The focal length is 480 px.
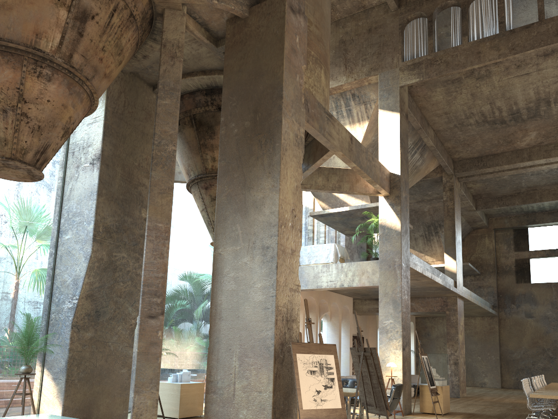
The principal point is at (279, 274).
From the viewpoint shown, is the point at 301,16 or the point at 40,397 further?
the point at 40,397

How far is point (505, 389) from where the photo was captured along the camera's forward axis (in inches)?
965

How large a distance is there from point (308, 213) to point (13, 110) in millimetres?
13051

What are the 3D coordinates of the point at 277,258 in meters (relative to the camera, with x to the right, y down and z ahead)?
(-0.02, -0.21, 6.19)

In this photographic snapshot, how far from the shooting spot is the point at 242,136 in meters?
6.84

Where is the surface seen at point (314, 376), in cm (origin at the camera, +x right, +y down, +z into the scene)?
(44, 124, 585)

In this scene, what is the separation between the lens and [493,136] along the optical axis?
17.2m

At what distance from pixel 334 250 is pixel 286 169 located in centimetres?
828

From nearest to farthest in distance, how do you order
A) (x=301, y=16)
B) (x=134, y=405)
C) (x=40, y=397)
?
(x=134, y=405), (x=301, y=16), (x=40, y=397)

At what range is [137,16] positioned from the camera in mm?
6747

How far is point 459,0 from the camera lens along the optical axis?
41.7 feet

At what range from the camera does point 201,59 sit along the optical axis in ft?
27.6

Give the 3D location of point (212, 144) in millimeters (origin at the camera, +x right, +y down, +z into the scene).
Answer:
(-1316, -2560, 9438)

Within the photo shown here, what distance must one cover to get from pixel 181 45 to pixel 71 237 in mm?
3686

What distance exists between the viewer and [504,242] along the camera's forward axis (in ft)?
88.0

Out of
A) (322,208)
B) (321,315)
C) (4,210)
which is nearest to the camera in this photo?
(322,208)

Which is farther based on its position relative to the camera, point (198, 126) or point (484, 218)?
point (484, 218)

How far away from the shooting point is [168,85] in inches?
270

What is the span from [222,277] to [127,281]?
9.19 ft

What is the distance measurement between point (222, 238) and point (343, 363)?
1402 cm

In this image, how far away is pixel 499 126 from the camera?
16493 millimetres

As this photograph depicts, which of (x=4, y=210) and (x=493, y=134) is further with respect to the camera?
(x=4, y=210)

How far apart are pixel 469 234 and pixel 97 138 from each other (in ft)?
78.3
